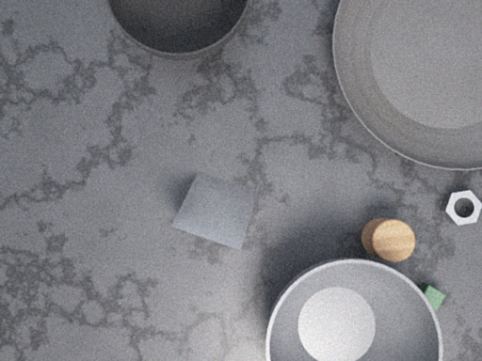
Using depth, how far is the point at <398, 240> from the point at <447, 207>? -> about 2.8 in
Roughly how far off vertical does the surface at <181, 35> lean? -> about 90°
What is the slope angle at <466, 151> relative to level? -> about 32°
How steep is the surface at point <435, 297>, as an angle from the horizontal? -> about 0°
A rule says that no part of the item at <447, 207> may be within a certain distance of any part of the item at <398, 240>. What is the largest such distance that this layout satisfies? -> about 1.8 in
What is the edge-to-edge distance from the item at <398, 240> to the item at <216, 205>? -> about 4.5 in
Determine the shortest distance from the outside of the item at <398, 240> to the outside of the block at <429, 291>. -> about 1.6 in
